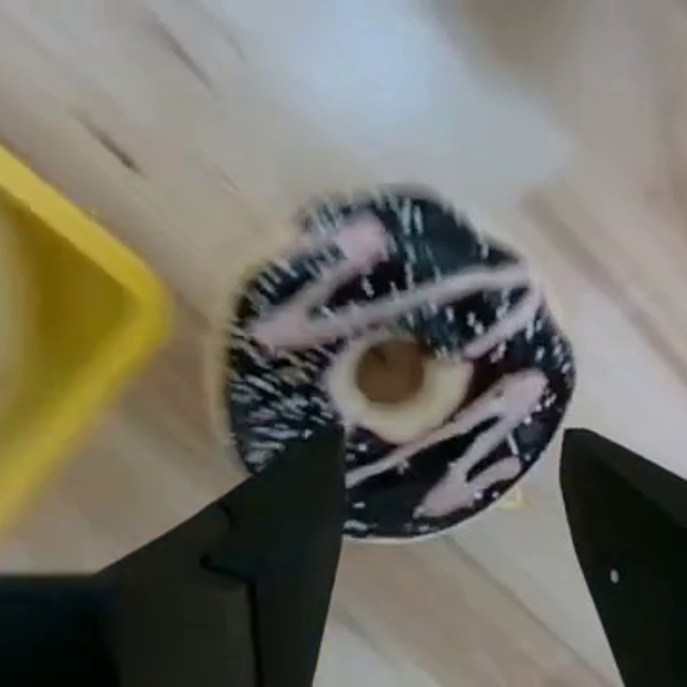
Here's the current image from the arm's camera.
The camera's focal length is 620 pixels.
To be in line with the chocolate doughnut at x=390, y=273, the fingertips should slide 12 millimeters left.
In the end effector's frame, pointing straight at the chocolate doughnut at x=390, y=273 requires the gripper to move up.
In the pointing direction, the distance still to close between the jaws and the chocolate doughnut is 29 millimeters.
